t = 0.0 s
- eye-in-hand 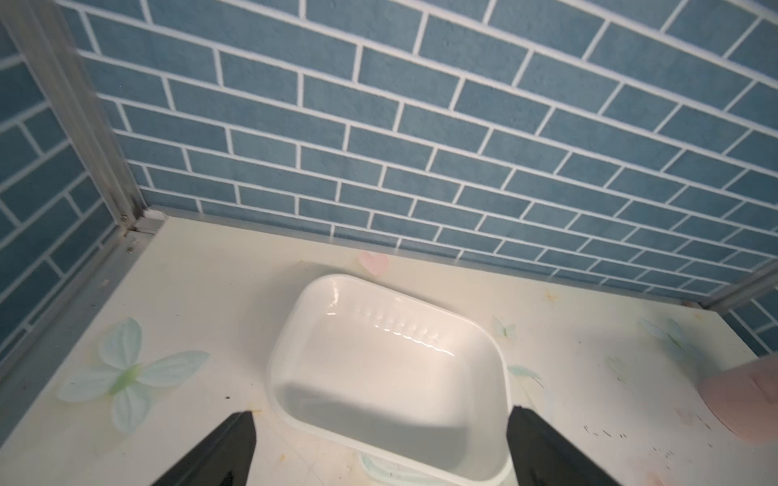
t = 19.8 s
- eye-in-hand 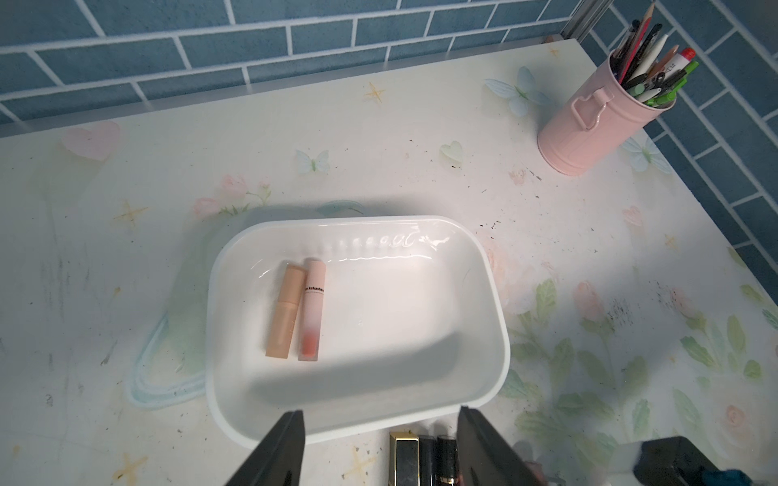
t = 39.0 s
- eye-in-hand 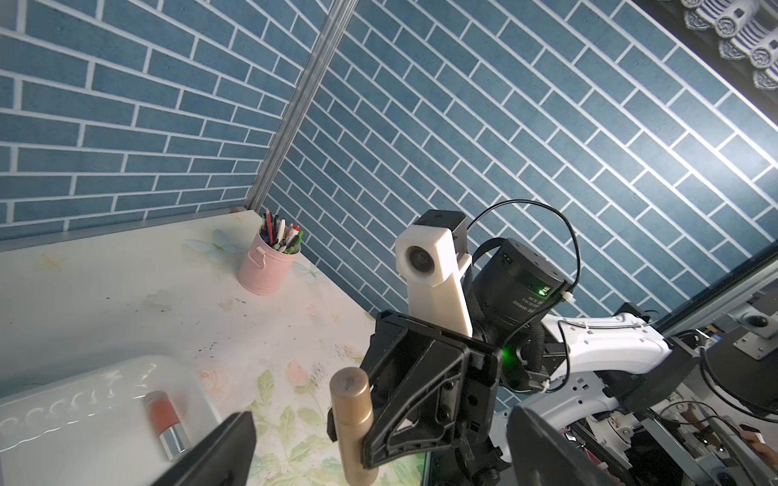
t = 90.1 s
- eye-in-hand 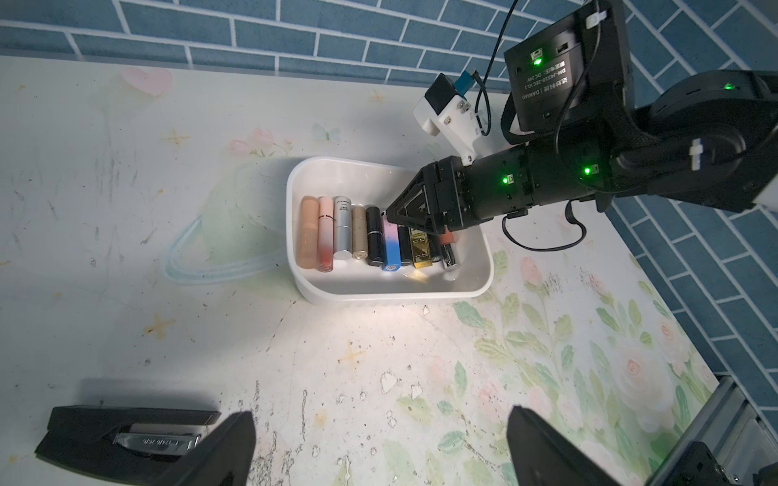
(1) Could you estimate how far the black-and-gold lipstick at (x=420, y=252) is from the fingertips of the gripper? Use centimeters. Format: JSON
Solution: {"result_cm": 26.0}
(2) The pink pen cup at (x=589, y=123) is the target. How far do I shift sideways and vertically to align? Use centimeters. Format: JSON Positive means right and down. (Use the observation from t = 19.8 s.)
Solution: {"right_cm": 26.7, "down_cm": -7.8}
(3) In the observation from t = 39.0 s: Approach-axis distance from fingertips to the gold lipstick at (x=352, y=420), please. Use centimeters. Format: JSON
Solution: {"result_cm": 2.3}
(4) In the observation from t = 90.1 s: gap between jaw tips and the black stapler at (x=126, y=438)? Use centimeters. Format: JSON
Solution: {"result_cm": 22.6}
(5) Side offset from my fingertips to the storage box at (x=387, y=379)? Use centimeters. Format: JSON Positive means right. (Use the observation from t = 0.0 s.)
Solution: {"right_cm": 0.8}
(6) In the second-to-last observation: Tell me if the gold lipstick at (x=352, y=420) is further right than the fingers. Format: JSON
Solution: {"result": false}
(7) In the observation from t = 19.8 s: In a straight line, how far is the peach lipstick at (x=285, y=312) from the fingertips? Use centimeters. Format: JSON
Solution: {"result_cm": 18.7}
